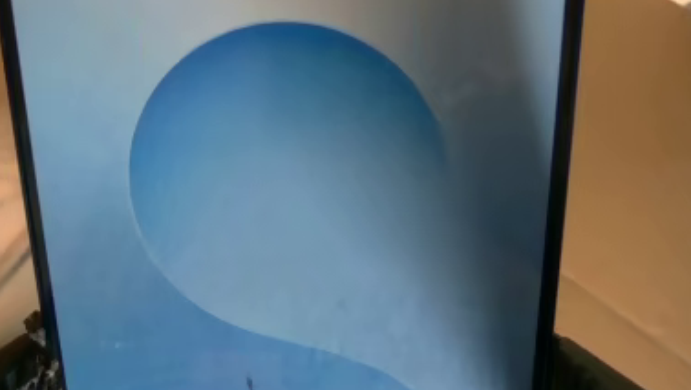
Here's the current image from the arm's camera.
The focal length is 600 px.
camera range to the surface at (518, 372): 0.089 m.
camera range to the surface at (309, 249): 0.081 m.
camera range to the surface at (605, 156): 0.883 m.
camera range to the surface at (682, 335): 0.865 m.
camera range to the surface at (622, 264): 0.881 m.
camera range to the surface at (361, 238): 0.081 m.
